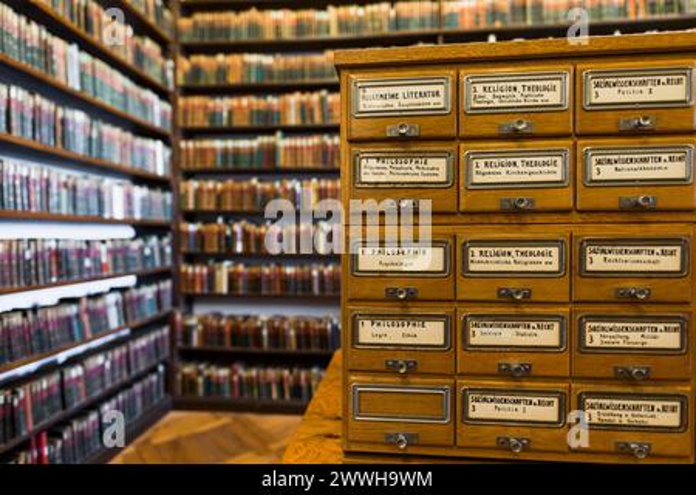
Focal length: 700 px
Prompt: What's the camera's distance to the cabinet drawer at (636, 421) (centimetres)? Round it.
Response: 84 cm

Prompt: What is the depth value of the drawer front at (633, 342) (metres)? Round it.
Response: 0.85 m

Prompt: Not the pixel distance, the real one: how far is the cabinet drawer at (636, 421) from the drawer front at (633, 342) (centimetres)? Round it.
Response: 9 cm

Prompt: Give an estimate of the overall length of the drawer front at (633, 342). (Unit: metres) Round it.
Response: 0.14 m

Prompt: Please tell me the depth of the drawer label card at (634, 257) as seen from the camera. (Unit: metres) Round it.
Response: 0.84 m

